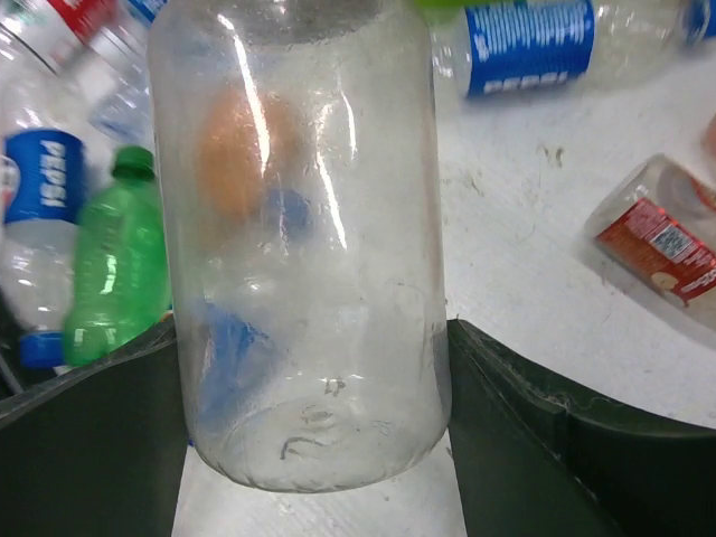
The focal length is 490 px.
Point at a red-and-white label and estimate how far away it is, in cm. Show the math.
Location: (651, 243)
Opposite edges: (621, 218), (707, 290)
Size in the image = sqrt((707 - 621)^2 + (290 - 218)^2) = 112 px
Actual size ≈ 5.4 cm
Depth = focal length * actual size / size in the image = 490 * 5.4 / 112 = 23.6 cm
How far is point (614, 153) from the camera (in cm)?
32.2
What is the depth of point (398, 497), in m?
0.277
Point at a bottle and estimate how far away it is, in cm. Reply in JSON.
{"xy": [121, 271], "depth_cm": 30.6}
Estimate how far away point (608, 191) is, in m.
0.315
